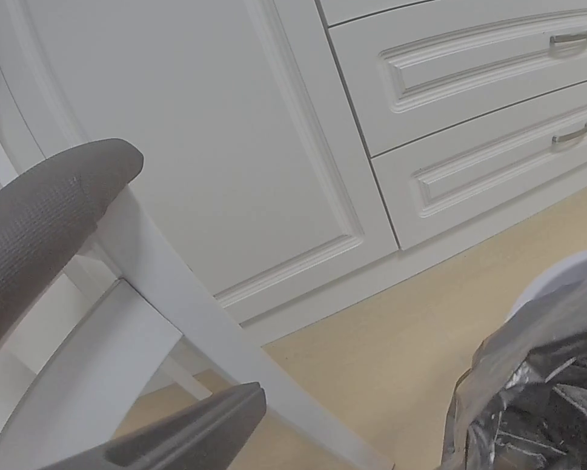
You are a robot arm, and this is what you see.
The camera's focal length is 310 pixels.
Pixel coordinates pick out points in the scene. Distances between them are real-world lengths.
Judging from the image, how far is the point at (329, 336) from the point at (277, 295)? Reply in plain English. That's roughly 0.123 metres.
How far are the point at (322, 171) and the point at (371, 453) from each other? Reply in plain English. About 0.357 metres apart.
distance camera the point at (329, 336)
Reply in plain English. The point at (329, 336) sits about 0.557 metres away.
The point at (322, 171) — depth? Reply in plain English. About 0.437 metres from the camera.
hey which is further back, the point at (307, 142) or the point at (277, 295)
Reply in plain English. That would be the point at (277, 295).
